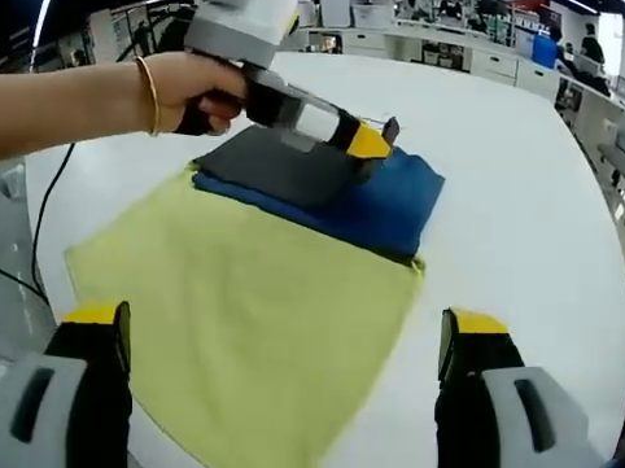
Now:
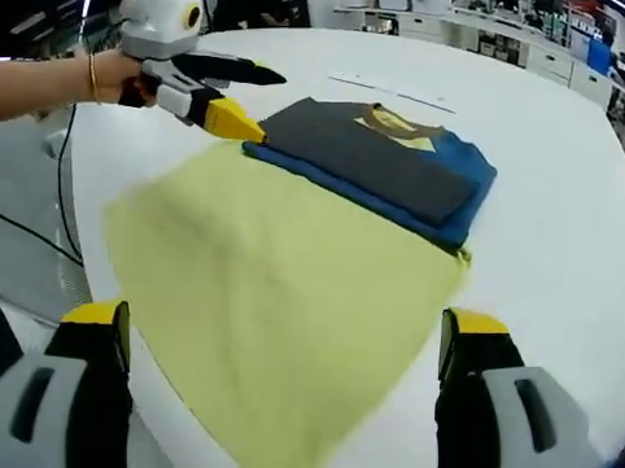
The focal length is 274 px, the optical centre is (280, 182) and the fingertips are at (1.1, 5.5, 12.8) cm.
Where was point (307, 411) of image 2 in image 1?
[285, 429]
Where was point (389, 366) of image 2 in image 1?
[358, 380]
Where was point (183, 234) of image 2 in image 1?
[144, 268]
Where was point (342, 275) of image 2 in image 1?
[301, 298]
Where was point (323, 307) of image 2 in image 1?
[286, 330]
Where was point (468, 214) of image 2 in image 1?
[418, 224]
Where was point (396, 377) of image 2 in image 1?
[365, 392]
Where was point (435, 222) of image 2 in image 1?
[386, 236]
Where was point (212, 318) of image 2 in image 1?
[182, 347]
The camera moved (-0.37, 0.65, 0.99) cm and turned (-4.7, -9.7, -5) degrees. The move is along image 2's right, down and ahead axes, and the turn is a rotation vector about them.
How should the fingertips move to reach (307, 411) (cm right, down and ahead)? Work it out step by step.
In image 1: (285, 429)
Lens distortion: too large to triangulate
Depth by eye ≈ 13.0 cm
Right of the camera ≈ 1.7 cm
Down from the camera ≈ 14.8 cm
From the fingertips = (right, down, depth) - fingertips = (1.7, 14.8, 13.0) - (1.1, 5.5, 12.8) = (0.6, 9.3, 0.2) cm
Between the fingers? no
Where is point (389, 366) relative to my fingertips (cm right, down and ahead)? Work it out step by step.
In image 1: (358, 380)
Lens distortion: too large to triangulate
Depth by eye ≈ 14.5 cm
Right of the camera ≈ 7.4 cm
Down from the camera ≈ 12.5 cm
From the fingertips = (right, down, depth) - fingertips = (7.4, 12.5, 14.5) - (1.1, 5.5, 12.8) = (6.3, 7.0, 1.7) cm
Between the fingers? no
